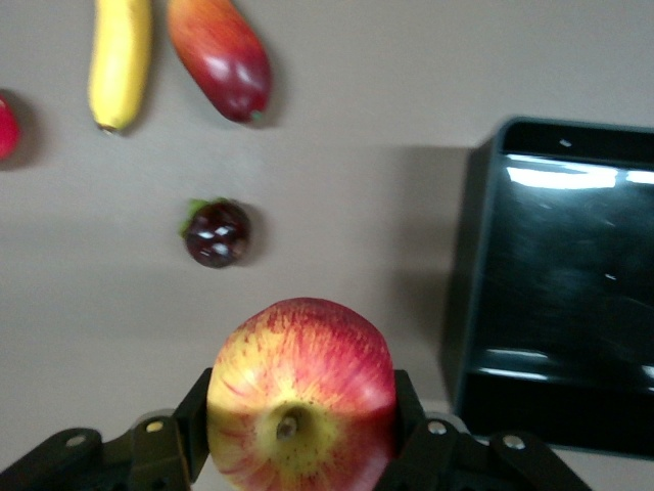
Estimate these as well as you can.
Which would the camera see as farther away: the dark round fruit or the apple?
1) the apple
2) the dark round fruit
2)
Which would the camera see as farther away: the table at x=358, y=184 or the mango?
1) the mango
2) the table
2)
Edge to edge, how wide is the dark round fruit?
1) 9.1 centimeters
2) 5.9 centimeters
2)
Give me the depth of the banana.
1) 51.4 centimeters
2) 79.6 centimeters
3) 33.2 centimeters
3)
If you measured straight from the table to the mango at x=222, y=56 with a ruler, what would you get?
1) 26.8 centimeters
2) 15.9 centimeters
2)
